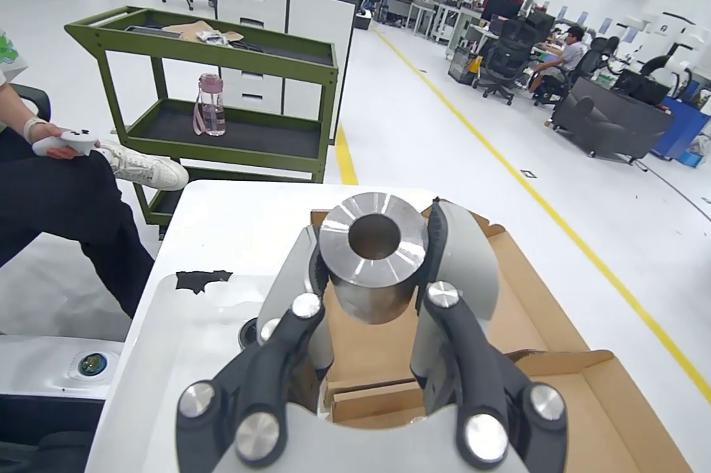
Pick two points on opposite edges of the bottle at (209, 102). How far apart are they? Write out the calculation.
Real size ≈ 21.1 cm
Edge pixels: (209, 73), (209, 134)
Apparent size = 134 − 73 = 61 px
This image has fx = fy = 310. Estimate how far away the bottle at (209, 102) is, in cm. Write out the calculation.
Distance = focal length × real size ÷ apparent size = 310 × 21.1 ÷ 61 = 107.2 cm
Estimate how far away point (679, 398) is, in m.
1.116
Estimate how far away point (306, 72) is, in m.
0.849
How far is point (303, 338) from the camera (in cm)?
8.0
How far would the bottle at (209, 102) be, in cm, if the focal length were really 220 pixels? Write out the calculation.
Distance = focal length × real size ÷ apparent size = 220 × 21.1 ÷ 61 = 76.1 cm
